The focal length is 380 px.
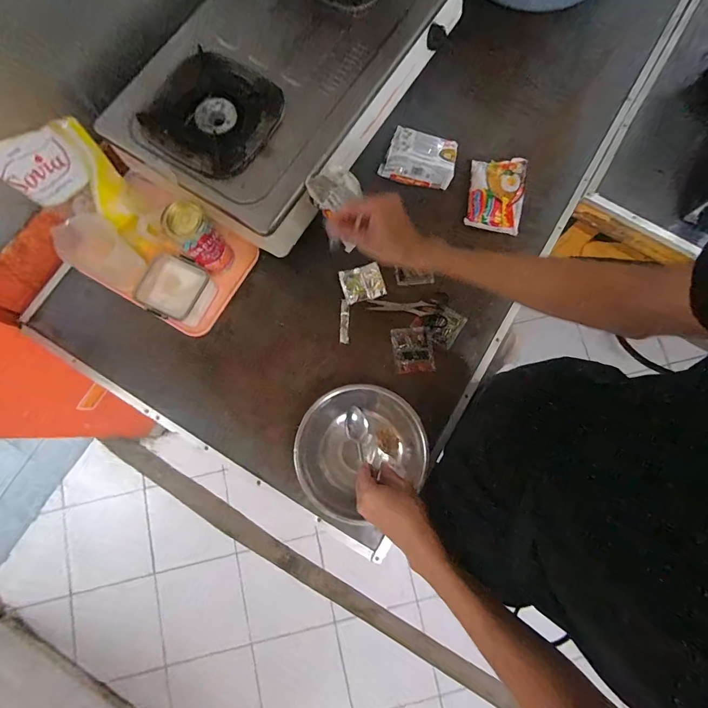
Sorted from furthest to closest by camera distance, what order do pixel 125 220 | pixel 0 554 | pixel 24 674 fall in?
pixel 0 554
pixel 24 674
pixel 125 220

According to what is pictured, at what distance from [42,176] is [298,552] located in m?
1.33

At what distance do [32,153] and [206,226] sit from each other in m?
0.24

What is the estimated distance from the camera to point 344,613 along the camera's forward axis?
4.467ft

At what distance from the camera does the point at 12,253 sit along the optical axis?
2.380 feet

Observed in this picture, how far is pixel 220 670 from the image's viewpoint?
1328 millimetres

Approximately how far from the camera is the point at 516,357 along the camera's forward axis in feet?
2.41

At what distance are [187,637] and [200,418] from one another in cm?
117.0

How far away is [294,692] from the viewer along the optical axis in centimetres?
131.6

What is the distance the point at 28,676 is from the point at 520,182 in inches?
80.38

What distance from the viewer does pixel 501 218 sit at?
2.434ft

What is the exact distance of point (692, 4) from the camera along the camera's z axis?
2.855 ft

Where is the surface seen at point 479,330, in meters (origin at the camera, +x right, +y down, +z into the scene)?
(0.238, -0.045, 0.718)

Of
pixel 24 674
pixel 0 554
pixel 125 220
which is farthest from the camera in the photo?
pixel 0 554

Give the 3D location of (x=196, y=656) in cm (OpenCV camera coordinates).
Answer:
(-55.8, 107.3, 133.8)

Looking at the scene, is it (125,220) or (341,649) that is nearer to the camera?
(125,220)

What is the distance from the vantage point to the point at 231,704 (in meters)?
1.30

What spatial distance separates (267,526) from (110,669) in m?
0.71

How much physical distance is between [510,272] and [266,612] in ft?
4.75

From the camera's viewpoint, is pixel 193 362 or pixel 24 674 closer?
pixel 193 362

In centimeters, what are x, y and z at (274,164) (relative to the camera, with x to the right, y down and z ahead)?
(-13.9, -33.4, 66.4)

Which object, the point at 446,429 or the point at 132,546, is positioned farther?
the point at 132,546

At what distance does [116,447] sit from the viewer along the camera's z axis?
1.46 metres
